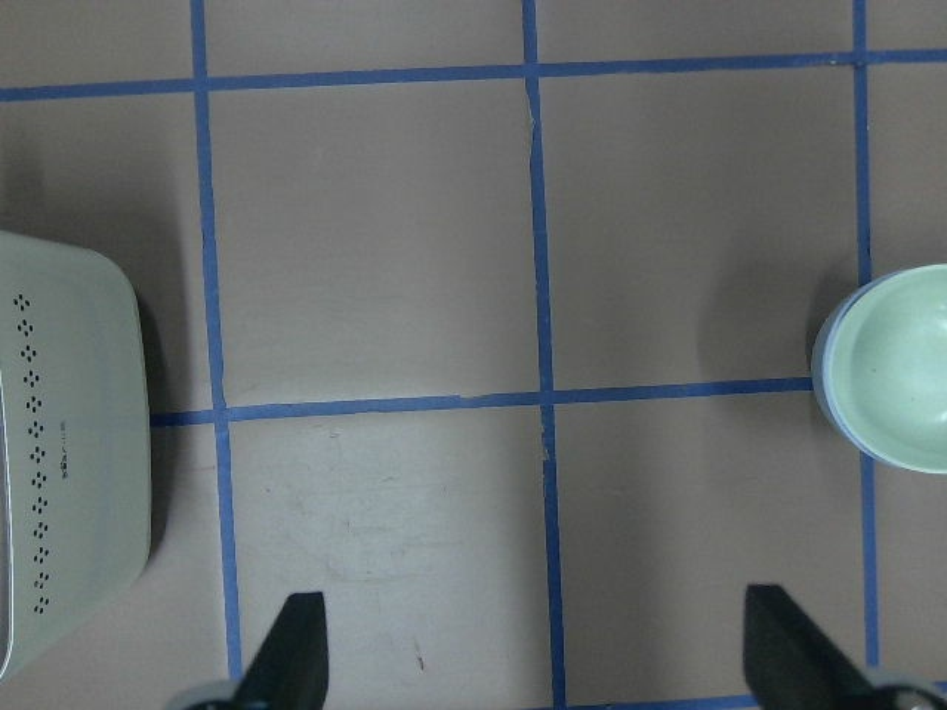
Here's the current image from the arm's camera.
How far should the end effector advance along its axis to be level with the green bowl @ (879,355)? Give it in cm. 34.4 centimetres
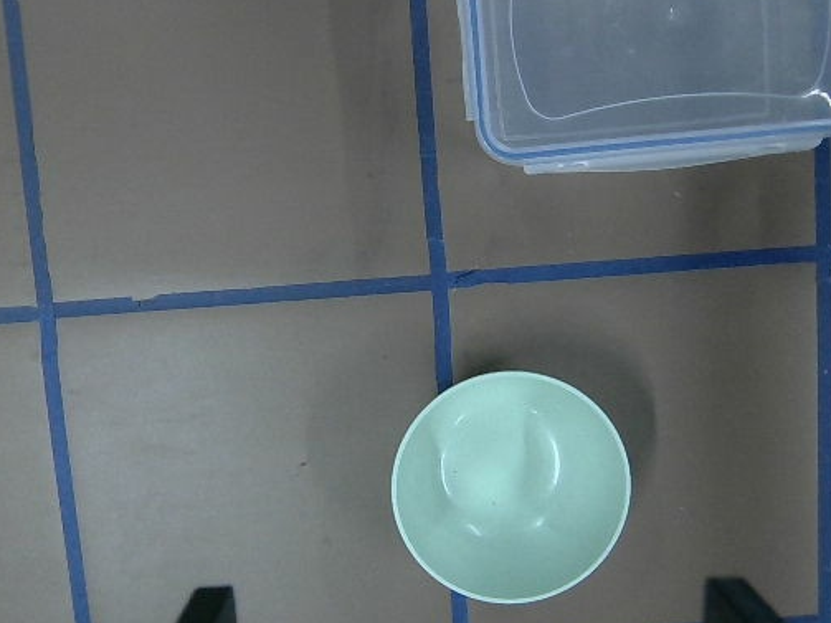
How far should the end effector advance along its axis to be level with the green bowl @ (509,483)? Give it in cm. 31.6 centimetres
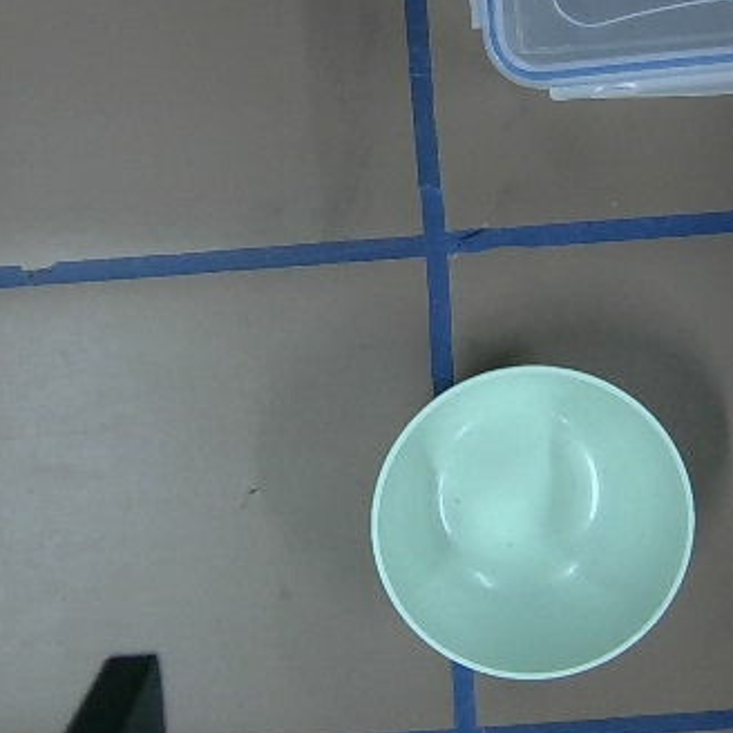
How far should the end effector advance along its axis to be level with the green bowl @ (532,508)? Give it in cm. 31.7 centimetres
